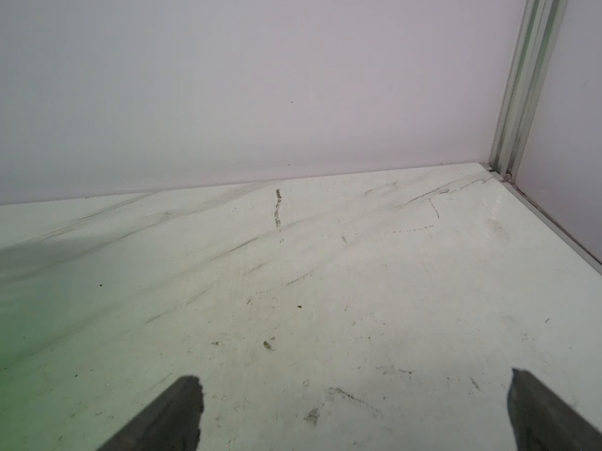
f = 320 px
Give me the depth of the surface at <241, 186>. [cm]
40.8 centimeters
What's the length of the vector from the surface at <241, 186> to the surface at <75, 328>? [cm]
20.6 centimeters
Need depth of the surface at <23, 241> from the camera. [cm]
35.3 centimeters
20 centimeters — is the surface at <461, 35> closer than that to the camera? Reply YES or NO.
NO
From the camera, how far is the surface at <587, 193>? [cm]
31.9 centimeters
